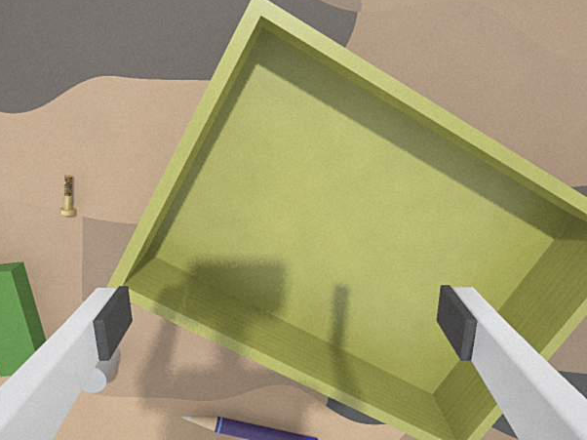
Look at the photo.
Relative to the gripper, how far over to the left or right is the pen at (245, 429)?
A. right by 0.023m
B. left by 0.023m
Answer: B
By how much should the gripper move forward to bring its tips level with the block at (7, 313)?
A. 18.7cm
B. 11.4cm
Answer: B
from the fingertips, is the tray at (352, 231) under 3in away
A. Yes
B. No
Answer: B
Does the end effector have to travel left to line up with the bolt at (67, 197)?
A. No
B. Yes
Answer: B
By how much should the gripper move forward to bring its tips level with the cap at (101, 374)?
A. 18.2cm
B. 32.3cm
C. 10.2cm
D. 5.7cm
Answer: C
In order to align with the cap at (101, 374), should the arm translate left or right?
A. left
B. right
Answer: A
